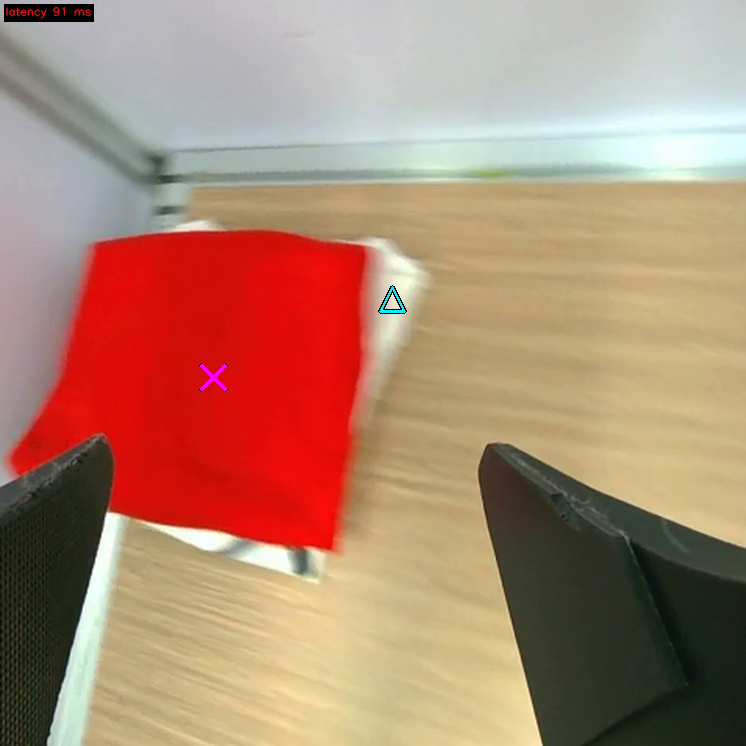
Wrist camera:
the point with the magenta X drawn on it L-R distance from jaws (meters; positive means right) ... -0.066
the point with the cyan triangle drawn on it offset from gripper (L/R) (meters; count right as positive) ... +0.057
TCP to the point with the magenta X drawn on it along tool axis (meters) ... 0.191
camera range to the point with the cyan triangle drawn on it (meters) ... 0.422
